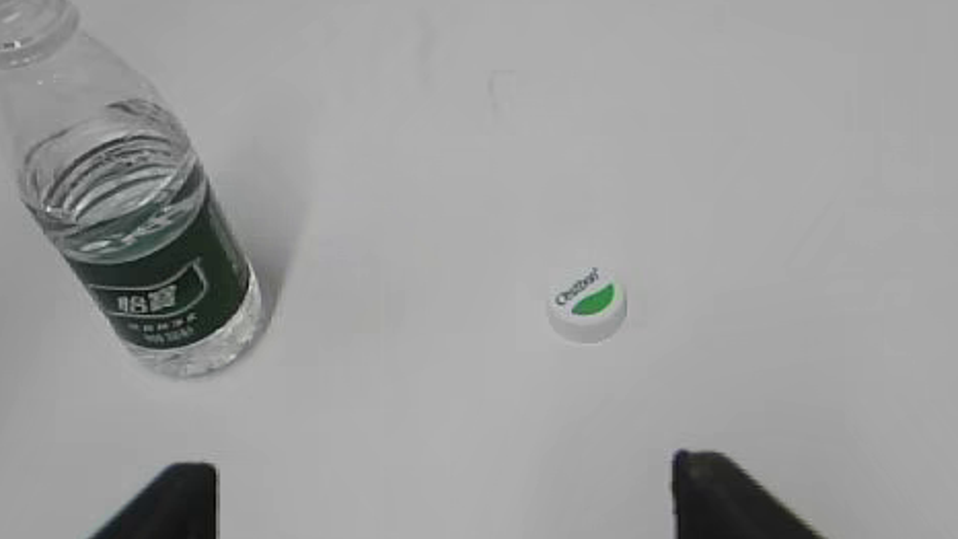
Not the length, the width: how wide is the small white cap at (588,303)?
Roughly 2.9 centimetres
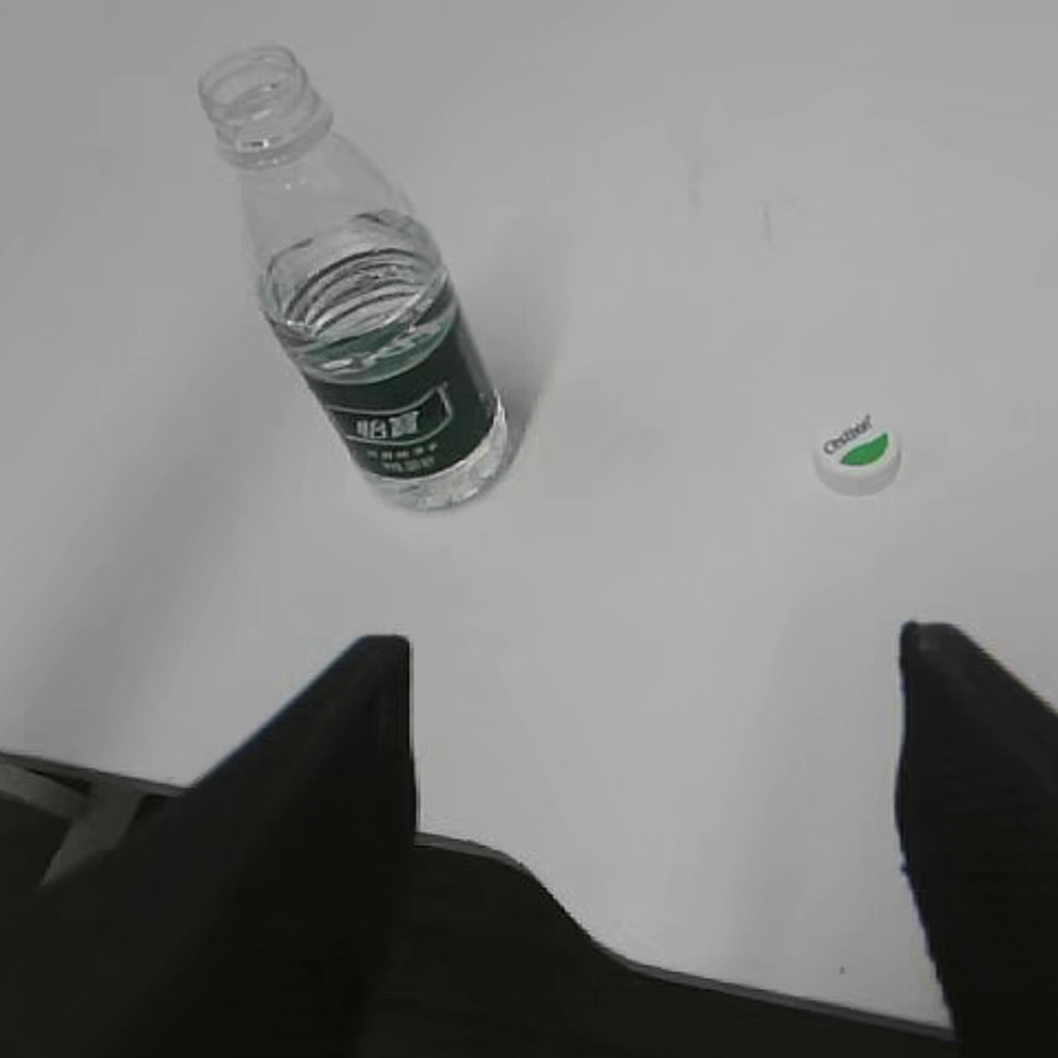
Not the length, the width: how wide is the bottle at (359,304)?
Roughly 5.6 centimetres
